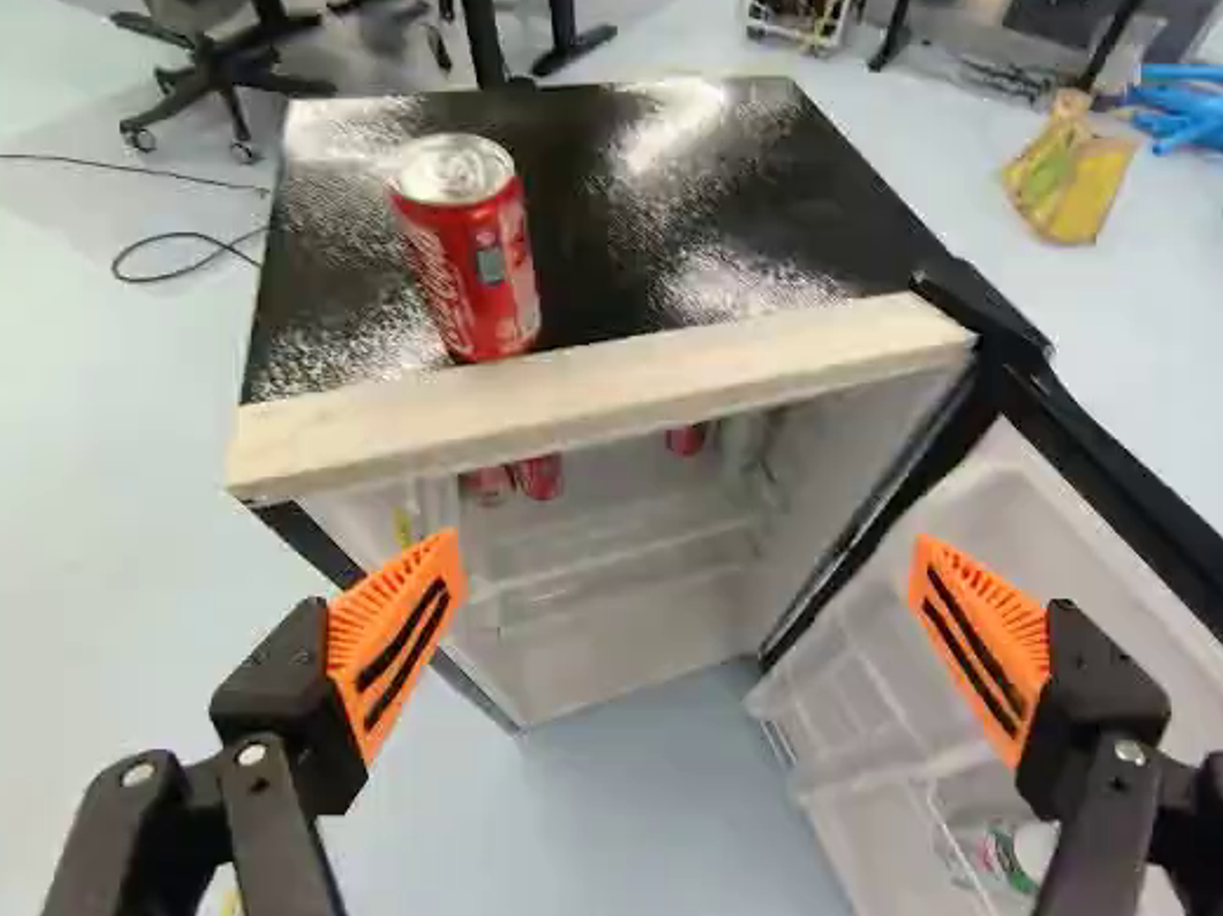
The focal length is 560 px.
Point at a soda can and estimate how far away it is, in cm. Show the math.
Location: (465, 261)
Edges: (415, 263), (526, 226)
Apparent size = √((526 - 415)² + (263 - 226)²) = 117 px
Real size ≈ 5.5 cm
Distance from the camera = focal length · real size / apparent size = 560 · 5.5 / 117 = 26.3 cm
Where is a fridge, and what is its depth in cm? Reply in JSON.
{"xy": [686, 217], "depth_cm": 41.5}
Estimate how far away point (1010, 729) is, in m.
0.125
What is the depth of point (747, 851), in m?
0.815
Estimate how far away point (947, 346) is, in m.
0.366
